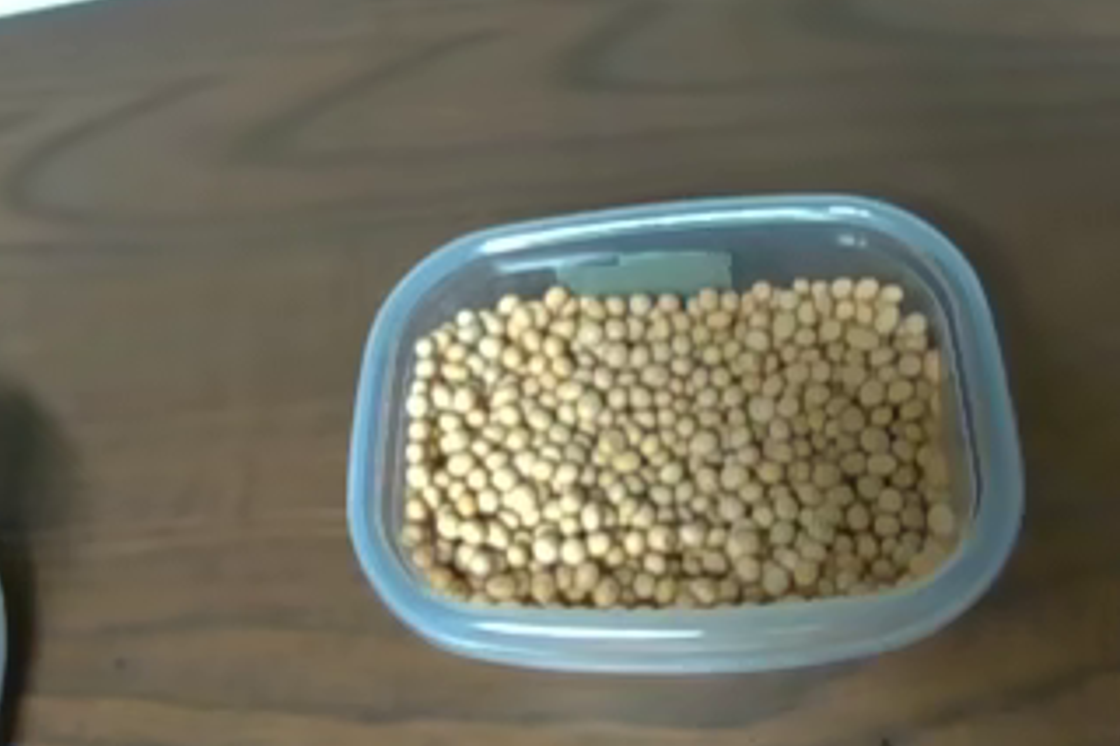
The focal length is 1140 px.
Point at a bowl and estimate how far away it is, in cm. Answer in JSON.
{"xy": [687, 246], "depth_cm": 30.9}
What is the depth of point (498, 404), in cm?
30.7
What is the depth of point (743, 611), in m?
0.250
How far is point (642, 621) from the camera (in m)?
0.252
